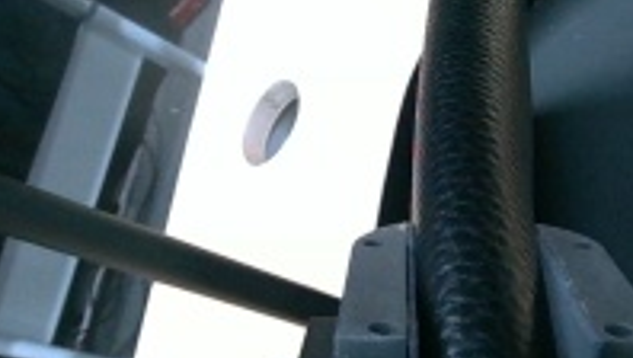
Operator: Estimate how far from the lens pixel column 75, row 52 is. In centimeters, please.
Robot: 159.2 cm or so.
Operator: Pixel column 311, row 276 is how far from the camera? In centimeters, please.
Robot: The depth is 31.1 cm.
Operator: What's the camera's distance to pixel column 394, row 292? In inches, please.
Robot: 3.4 in, roughly.
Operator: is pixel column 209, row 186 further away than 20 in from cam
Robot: No.
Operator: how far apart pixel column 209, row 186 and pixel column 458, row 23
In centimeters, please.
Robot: It's about 27.3 cm.
